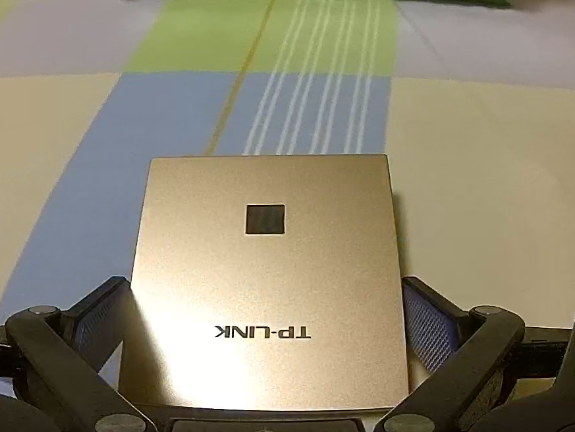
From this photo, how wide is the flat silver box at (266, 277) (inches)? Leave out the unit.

3.0

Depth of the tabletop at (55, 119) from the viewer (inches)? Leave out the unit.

9.9

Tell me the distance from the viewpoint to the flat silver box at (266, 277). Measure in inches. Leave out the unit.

5.3

